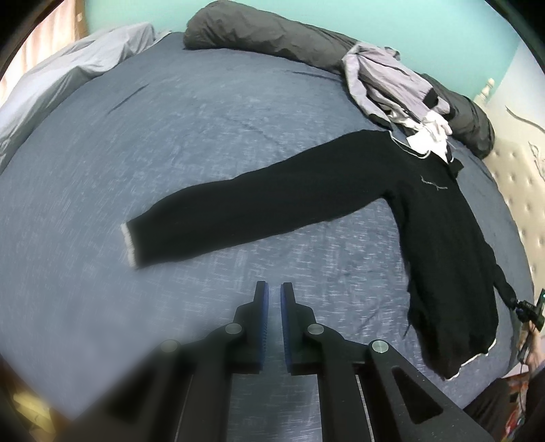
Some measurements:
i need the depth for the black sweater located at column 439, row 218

34.4 centimetres.

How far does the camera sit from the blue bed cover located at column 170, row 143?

26.7 centimetres.

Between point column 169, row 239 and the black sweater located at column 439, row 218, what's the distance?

49.0 centimetres.

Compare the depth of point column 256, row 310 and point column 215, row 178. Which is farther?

Point column 215, row 178.

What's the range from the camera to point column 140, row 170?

22.9 centimetres.

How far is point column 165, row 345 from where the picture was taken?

6.2 centimetres.

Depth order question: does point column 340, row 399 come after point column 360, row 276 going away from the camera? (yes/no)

No.

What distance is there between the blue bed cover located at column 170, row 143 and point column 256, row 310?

28.4 centimetres.

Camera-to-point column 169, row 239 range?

19.4 centimetres.

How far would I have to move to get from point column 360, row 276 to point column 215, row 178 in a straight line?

23.4 centimetres.

